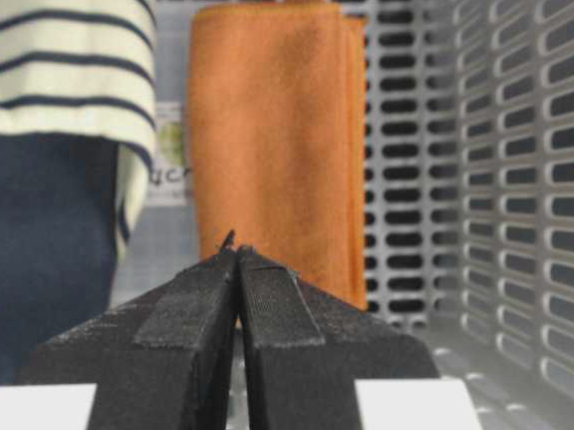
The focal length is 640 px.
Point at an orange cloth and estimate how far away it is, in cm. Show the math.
Pixel: (273, 148)
Edges: (188, 154), (363, 154)
Apparent span = 363 - 188 = 175 px
Physical span ≈ 9.1 cm
Depth = focal length · physical span / apparent span = 640 · 9.1 / 175 = 33.3 cm
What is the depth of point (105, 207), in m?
0.314
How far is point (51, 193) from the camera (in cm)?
30.5
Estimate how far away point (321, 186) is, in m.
0.309
